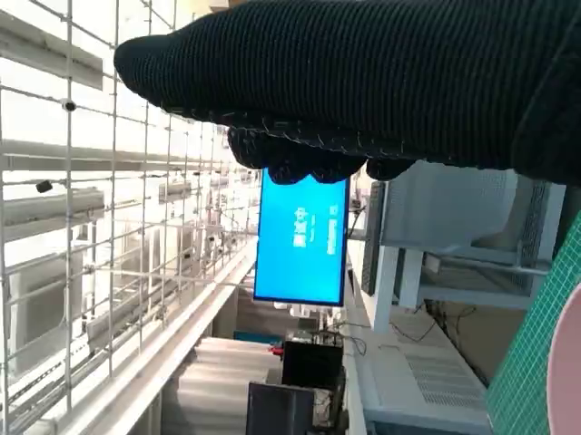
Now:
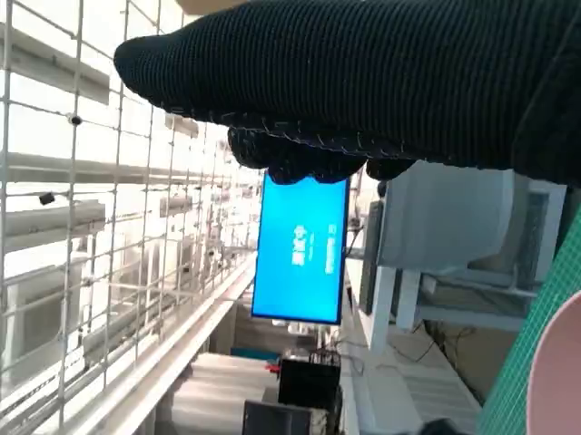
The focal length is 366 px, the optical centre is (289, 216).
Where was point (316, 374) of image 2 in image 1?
[319, 355]
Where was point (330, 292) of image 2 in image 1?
[333, 273]
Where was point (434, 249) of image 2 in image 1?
[437, 228]
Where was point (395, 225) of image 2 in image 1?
[398, 204]
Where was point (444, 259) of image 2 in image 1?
[448, 238]
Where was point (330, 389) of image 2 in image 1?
[334, 369]
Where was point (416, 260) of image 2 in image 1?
[419, 239]
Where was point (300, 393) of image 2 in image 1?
[303, 374]
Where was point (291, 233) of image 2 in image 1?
[292, 215]
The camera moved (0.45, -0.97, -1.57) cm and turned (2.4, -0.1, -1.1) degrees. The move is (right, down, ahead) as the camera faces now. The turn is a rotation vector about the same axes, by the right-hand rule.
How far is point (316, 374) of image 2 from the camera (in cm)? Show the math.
Match in image 1: (319, 355)
Lens distortion: small
With the camera's turn undone = (319, 355) rotated by (-2.4, 0.1, 1.1) degrees = (317, 373)
Parallax in x = 317 - 316 = 1 px, too small to triangulate
Depth by eye ~ 208.0 cm
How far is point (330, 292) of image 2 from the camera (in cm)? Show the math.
Match in image 1: (333, 273)
Lens distortion: small
With the camera's turn undone = (333, 273) rotated by (-2.4, 0.1, 1.1) degrees = (333, 290)
Parallax in x = 333 - 330 = 3 px, too small to triangulate
Depth by eye ~ 136.6 cm
